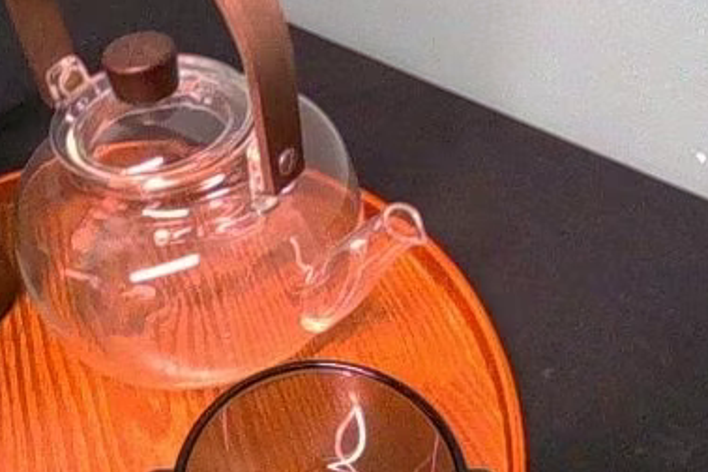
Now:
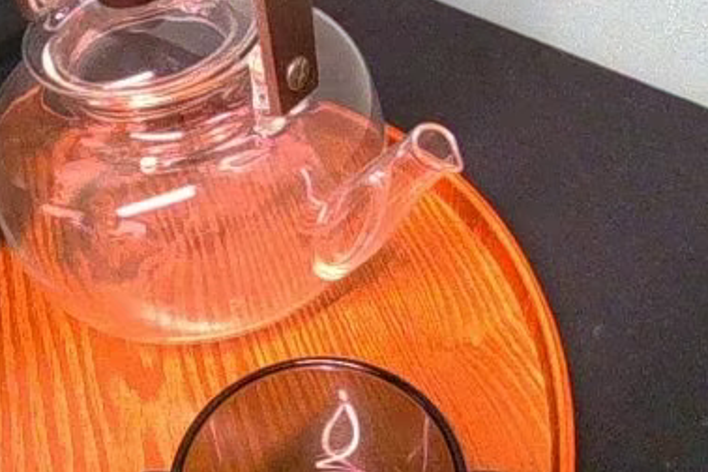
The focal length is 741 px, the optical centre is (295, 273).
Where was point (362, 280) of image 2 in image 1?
[343, 330]
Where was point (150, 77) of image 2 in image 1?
[161, 163]
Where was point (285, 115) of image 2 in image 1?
[277, 194]
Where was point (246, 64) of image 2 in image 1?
[243, 152]
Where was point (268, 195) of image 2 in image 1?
[260, 257]
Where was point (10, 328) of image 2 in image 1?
[30, 377]
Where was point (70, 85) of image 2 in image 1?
[91, 169]
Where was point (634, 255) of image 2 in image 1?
[578, 304]
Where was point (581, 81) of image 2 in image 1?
[533, 148]
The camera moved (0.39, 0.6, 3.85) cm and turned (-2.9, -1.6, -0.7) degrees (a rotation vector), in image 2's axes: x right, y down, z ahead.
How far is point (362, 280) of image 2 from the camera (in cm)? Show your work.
Same point in image 1: (343, 330)
Lens distortion: small
Corrected for the turn = (343, 330) rotated by (2.9, 1.6, 0.7) degrees = (363, 293)
Parallax in y = 293 - 280 = 13 px
Pixels from centre = 293 - 273 = 20 px
Depth = (focal length * move down - pixels from centre * move ahead) / parallax = (741 * 0.6 - 20 * 3.85) / 13 = (444.6 - 77) / 13 = 367.6 / 13 = 28.3 cm
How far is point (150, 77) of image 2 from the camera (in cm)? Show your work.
Same point in image 1: (161, 163)
Lens distortion: small
Corrected for the turn = (161, 163) rotated by (2.9, 1.6, 0.7) degrees = (183, 123)
Parallax in y = 123 - 77 = 46 px
Pixels from centre = 123 - 273 = -150 px
Depth = (focal length * move down - pixels from centre * move ahead) / parallax = (741 * 0.6 - (-150) * 3.85) / 46 = (444.6 - (-577.5)) / 46 = 1022.1 / 46 = 22.2 cm
